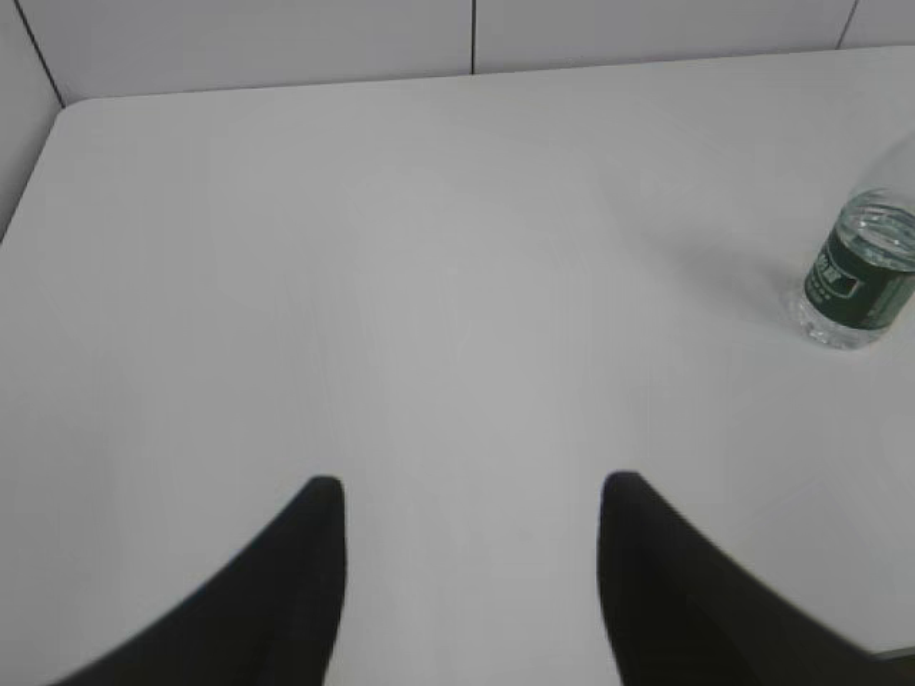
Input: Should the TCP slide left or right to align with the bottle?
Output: I'm going with right.
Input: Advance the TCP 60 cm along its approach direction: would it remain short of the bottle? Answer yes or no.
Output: no
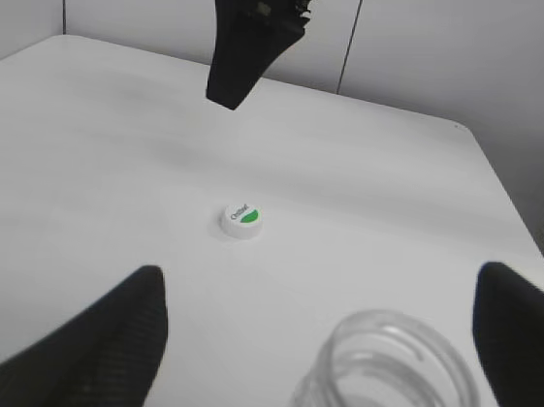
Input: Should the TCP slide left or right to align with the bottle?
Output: I'm going with right.
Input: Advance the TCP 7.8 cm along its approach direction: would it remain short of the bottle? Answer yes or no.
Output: yes
